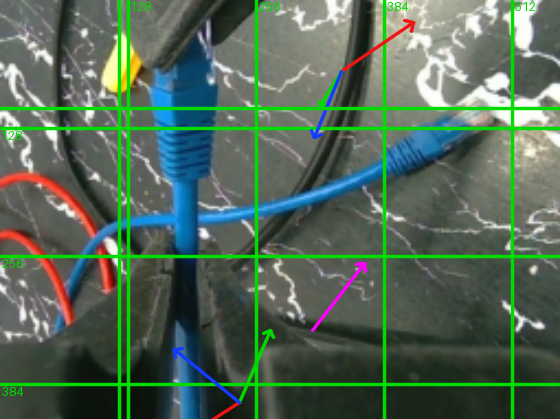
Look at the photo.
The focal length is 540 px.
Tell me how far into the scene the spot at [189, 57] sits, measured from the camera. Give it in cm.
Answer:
10.5 centimeters
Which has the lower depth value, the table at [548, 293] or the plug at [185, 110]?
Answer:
the plug
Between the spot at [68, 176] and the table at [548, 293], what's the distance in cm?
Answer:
30.6 centimeters
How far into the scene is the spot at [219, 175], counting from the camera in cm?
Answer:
30.2 centimeters
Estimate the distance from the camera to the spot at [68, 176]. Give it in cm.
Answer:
37.9 centimeters
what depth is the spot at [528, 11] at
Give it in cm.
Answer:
21.5 centimeters
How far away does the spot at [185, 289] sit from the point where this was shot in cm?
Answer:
12.8 centimeters
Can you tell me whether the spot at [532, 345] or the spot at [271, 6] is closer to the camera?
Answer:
the spot at [532, 345]
